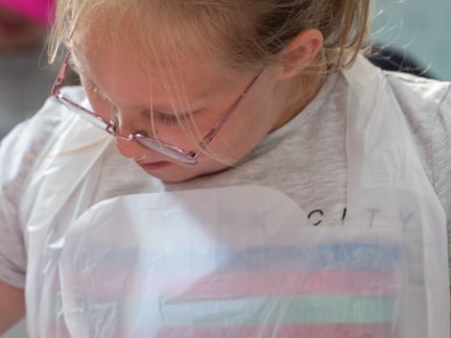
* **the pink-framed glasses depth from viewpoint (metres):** 1.23
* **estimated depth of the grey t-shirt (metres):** 1.26
